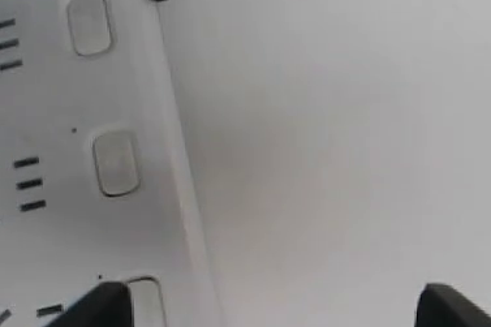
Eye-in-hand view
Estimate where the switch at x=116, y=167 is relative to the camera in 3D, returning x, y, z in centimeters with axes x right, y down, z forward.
(-4.2, -0.5, 18.2)
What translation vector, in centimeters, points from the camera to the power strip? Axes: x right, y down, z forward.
(-5.7, 0.0, 18.2)
